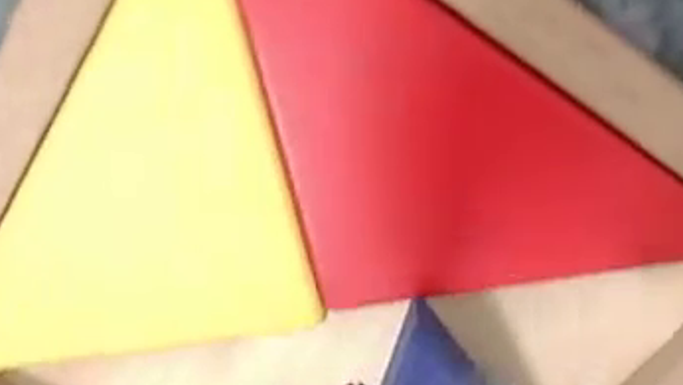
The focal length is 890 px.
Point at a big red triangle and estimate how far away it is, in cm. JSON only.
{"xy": [449, 172], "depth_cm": 12.9}
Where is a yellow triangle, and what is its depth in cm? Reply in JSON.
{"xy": [151, 235], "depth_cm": 13.5}
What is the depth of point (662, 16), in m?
0.127
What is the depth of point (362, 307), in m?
0.142
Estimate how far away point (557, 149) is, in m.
0.127
